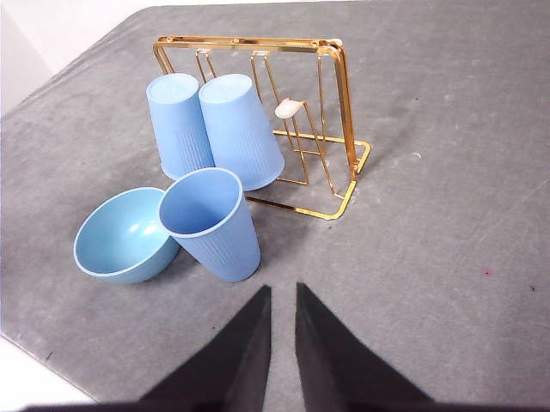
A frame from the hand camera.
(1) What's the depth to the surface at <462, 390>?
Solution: Around 0.300 metres.
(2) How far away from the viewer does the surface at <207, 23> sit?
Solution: Looks like 0.852 metres.
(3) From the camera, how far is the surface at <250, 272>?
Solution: The surface at <250, 272> sits about 0.407 metres away.
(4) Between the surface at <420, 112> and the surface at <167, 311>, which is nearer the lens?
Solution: It looks like the surface at <167, 311> is nearer.
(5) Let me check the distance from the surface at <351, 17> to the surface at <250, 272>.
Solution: Just about 0.537 metres.
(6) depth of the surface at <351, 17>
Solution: Roughly 0.710 metres.
